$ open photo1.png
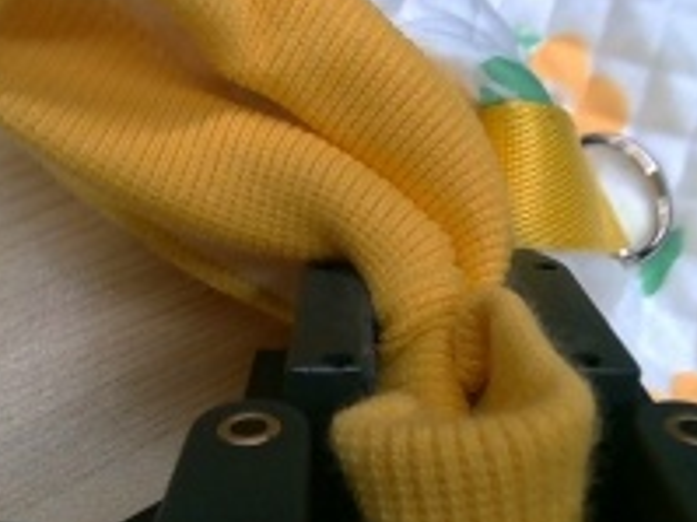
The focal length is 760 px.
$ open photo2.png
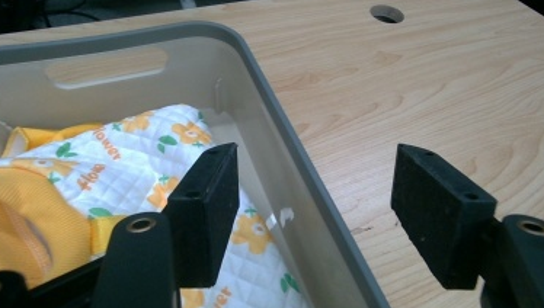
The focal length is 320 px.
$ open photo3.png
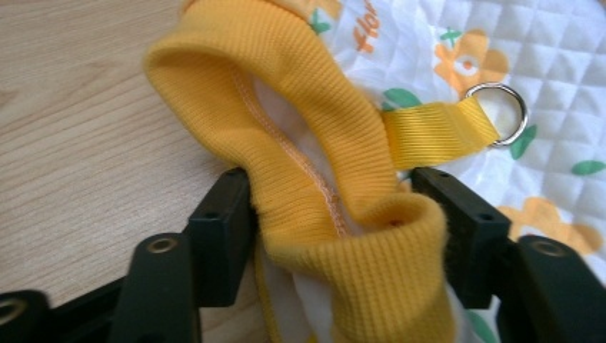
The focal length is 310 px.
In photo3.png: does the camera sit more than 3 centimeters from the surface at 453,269 yes
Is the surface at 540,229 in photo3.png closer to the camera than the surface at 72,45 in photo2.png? yes
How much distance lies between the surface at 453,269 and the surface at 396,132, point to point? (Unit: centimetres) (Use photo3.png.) approx. 3.9 centimeters
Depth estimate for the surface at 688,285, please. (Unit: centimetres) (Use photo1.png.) approx. 14.0 centimeters
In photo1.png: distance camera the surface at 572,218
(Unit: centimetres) approx. 11.7 centimeters
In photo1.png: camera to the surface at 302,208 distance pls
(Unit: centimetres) approx. 9.3 centimeters
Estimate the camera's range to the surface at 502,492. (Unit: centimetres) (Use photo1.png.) approx. 6.5 centimeters
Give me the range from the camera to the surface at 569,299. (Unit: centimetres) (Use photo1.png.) approx. 9.2 centimeters
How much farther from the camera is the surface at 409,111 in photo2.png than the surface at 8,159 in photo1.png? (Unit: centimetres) 18.7 centimeters
